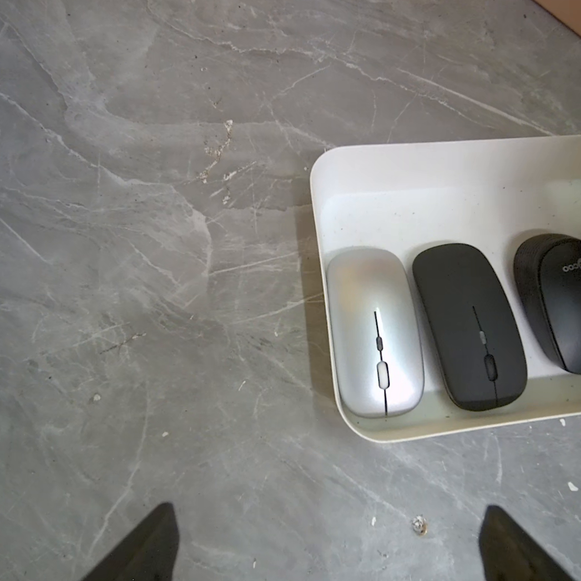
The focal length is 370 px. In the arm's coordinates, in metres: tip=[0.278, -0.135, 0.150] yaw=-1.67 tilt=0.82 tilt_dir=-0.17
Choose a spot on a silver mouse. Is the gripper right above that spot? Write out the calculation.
Silver mouse: pixel (370, 298)
Going straight down, the gripper lands at: (303, 489)
Gap right in the picture ≈ 0.041 m
Gap up in the picture ≈ 0.110 m
Picture right, in the arm's axes = (cos(yaw), sin(yaw)) = (cos(-1.67), sin(-1.67)) = (-0.099, -0.995)
Picture up, in the arm's axes = (-sin(yaw), cos(yaw)) = (0.995, -0.099)
Move = gap right × picture right + gap up × picture up = 0.041 × (-0.099, -0.995) + 0.110 × (0.995, -0.099) = (0.105, -0.052) m
Goal = tip + move = (0.278, -0.135) + (0.105, -0.052) = (0.383, -0.187) m
Distance to move = √(0.105² + (-0.052)²) = 0.117 m
Lined up (within 0.02 m)? 0.117 ≥ 0.02, so no
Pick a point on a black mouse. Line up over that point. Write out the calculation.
Black mouse: pixel (462, 296)
Going straight down, the gripper lands at: (303, 489)
Gap right in the picture ≈ 0.104 m
Gap up in the picture ≈ 0.114 m
Picture right, in the arm's axes = (cos(yaw), sin(yaw)) = (cos(-1.67), sin(-1.67)) = (-0.099, -0.995)
Picture up, in the arm's axes = (-sin(yaw), cos(yaw)) = (0.995, -0.099)
Move = gap right × picture right + gap up × picture up = 0.104 × (-0.099, -0.995) + 0.114 × (0.995, -0.099) = (0.103, -0.115) m
Goal = tip + move = (0.278, -0.135) + (0.103, -0.115) = (0.381, -0.250) m
Distance to move = √(0.103² + (-0.115)²) = 0.154 m
Lined up before moving (within 0.02 m)? 0.154 ≥ 0.02, so no
